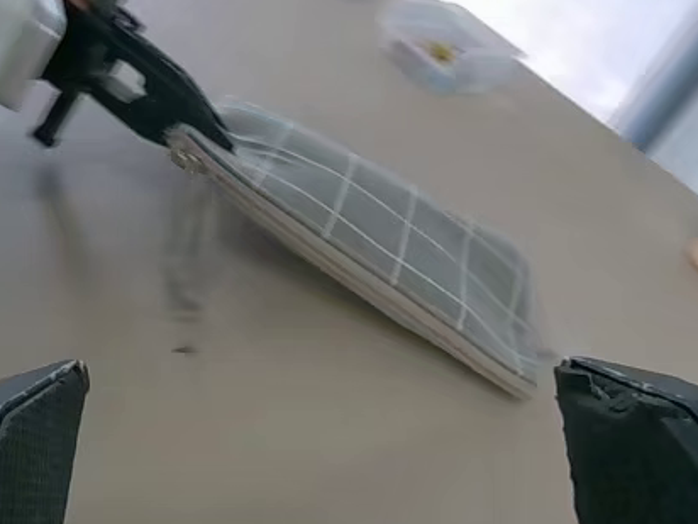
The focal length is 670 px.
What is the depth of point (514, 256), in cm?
41.9
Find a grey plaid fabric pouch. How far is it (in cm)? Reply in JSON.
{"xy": [437, 272], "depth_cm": 36.0}
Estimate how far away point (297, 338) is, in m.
0.316
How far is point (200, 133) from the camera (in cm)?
32.2
